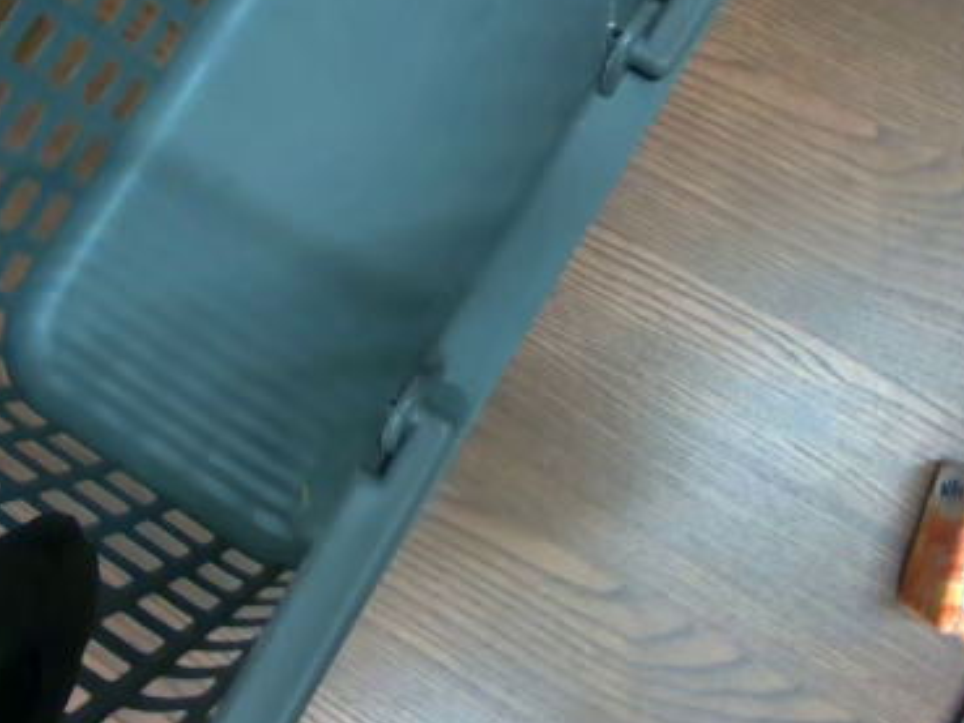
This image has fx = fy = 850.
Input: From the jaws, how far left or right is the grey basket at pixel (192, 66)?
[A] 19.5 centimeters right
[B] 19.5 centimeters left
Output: B
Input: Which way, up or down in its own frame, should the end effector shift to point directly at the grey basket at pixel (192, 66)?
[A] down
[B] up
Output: A
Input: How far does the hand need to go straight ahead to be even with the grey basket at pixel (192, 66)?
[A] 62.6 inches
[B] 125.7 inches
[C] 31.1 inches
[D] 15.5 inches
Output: D
